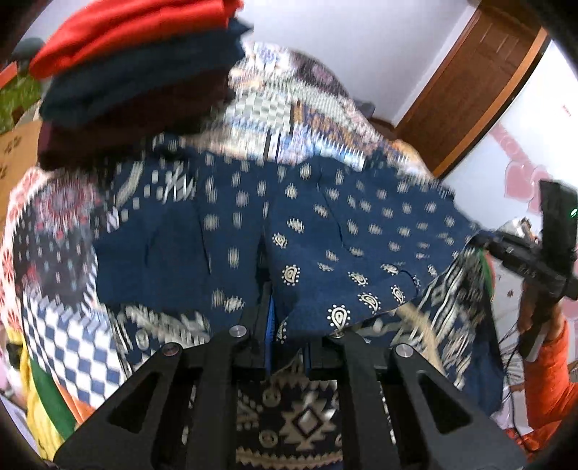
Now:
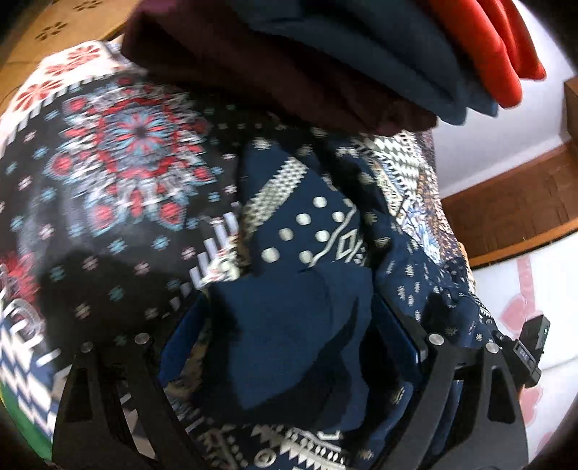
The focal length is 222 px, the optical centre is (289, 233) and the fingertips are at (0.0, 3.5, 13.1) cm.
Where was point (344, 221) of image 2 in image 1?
[172, 180]
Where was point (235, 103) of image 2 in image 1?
[106, 155]
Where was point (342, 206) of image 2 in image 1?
[170, 173]
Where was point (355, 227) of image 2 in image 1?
[184, 176]
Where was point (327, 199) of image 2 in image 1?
[159, 174]
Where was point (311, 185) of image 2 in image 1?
[147, 174]
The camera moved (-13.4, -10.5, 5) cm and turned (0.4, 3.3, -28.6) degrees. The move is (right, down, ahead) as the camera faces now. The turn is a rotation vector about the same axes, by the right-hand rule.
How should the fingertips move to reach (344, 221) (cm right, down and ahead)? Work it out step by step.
Match in image 1: (172, 180)
Lens distortion: too large to triangulate
Estimated depth: about 15.8 cm
Right of the camera = (x - centre x) * depth / focal length = (344 - 289) * 15.8 / 222 = 3.9 cm
Down from the camera = (y - centre y) * depth / focal length = (221 - 233) * 15.8 / 222 = -0.9 cm
From the fingertips = (right, down, depth) - fingertips = (3.9, -0.9, 15.8) - (0.0, 3.5, 13.1) = (3.9, -4.4, 2.7) cm
Between the fingers? no
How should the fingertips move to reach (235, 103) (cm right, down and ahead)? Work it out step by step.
Match in image 1: (106, 155)
Lens distortion: too large to triangulate
Estimated depth: about 14.0 cm
Right of the camera: about -3.9 cm
Down from the camera: about -9.6 cm
From the fingertips = (right, down, depth) - fingertips = (-3.9, -9.6, 14.0) - (0.0, 3.5, 13.1) = (-3.9, -13.1, 0.9) cm
Between the fingers? no
